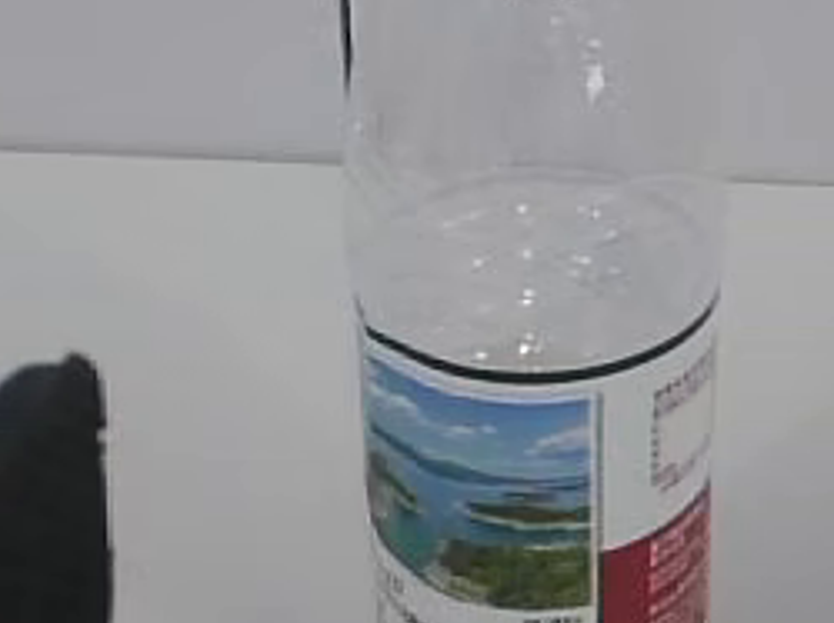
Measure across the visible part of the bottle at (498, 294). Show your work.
True span ≈ 5.7 cm
Endpoints: (358, 294), (715, 294)
Span in pixels = 715 - 358 = 357 px
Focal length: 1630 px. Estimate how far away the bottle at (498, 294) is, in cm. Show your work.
Depth = focal length · true span / span in pixels = 1630 · 5.7 / 357 = 26.0 cm
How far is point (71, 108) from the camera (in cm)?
56.7
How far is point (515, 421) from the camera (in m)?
0.25
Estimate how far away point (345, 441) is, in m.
0.43
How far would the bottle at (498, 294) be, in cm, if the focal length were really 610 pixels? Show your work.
Depth = focal length · true span / span in pixels = 610 · 5.7 / 357 = 9.7 cm
